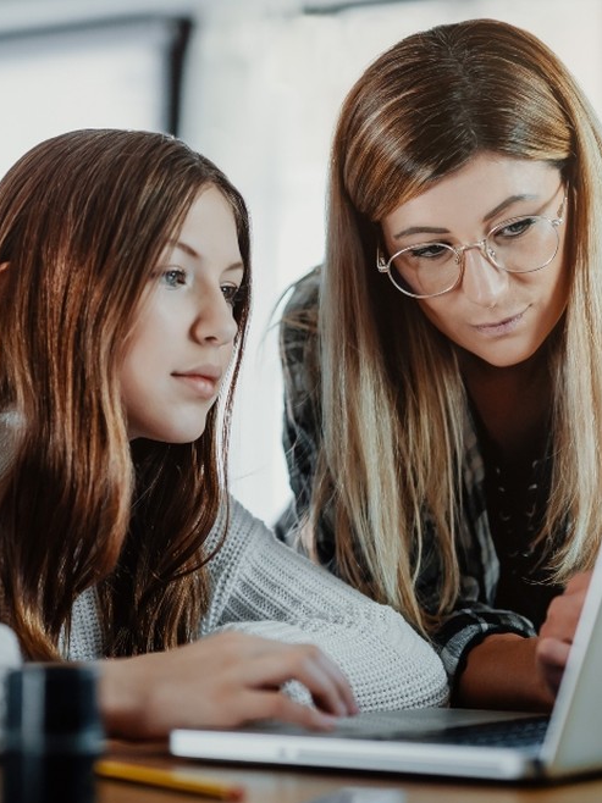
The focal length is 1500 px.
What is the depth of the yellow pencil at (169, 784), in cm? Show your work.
Edge pixels: (95, 766), (245, 794)
Real span across the view ≈ 8.0 cm
Apparent span = √((245 − 95)² + (794 − 766)²) = 153 px
Depth = focal length × real span / apparent span = 1500 × 8.0 / 153 = 78.4 cm
